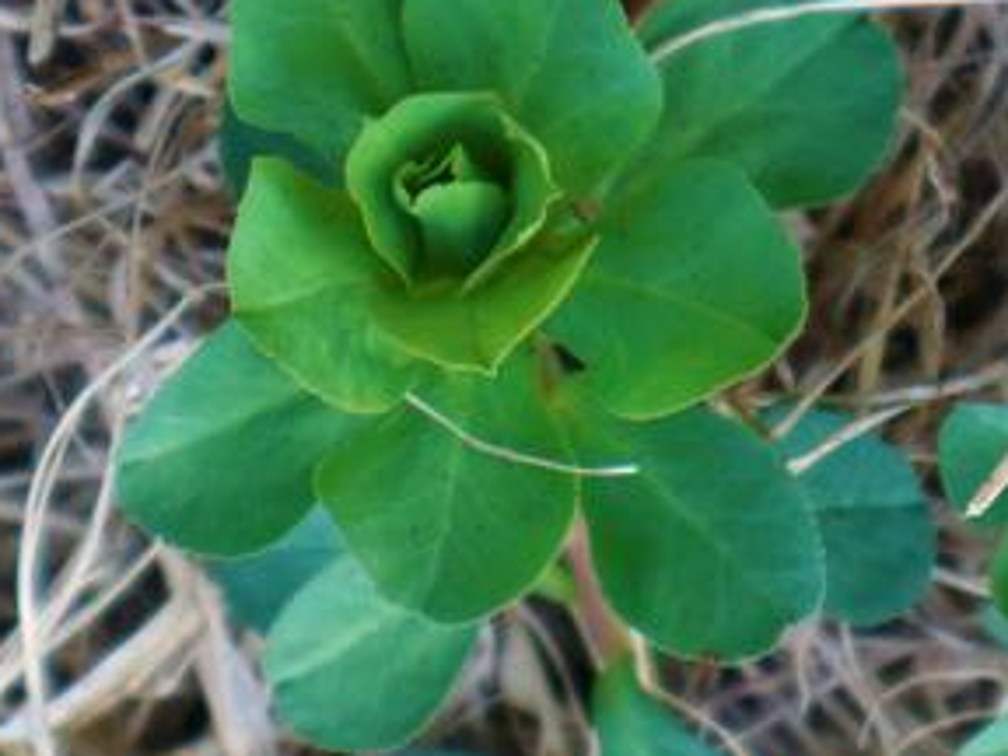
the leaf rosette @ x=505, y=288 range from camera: 9.2 inches
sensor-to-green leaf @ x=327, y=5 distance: 9.5 inches
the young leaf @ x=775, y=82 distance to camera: 9.8 inches
